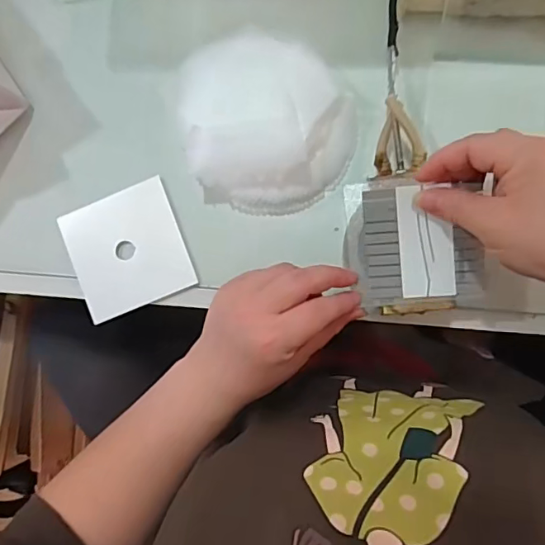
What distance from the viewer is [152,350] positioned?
0.519 metres

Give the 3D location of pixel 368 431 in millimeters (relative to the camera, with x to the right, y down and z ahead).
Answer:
(57, 95, 306)

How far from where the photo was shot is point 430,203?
0.333m

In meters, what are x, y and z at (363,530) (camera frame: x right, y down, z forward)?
(0.044, 0.125, 0.248)

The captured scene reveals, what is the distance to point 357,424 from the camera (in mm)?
314

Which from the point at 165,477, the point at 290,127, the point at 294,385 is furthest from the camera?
the point at 294,385

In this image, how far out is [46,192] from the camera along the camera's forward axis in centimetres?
45.1

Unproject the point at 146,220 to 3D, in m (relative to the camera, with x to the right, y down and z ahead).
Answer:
(-0.106, -0.044, 0.432)

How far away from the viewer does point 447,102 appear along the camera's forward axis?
1.347 ft

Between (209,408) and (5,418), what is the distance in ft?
1.447

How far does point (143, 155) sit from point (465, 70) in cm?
27.4

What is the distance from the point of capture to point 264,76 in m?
0.388

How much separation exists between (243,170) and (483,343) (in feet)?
1.614

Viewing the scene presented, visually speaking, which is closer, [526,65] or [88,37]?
[526,65]

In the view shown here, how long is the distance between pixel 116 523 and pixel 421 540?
19.8cm

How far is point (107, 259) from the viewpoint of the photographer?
43.4 cm

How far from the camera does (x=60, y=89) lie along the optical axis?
0.453 metres

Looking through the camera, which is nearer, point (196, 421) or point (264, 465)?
point (264, 465)

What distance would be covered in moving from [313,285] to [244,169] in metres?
0.109

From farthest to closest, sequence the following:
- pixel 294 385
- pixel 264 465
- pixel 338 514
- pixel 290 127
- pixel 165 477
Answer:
pixel 294 385
pixel 290 127
pixel 165 477
pixel 264 465
pixel 338 514

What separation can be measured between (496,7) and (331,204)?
0.191 metres

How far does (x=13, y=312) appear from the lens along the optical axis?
2.176ft

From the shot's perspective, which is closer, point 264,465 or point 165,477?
point 264,465
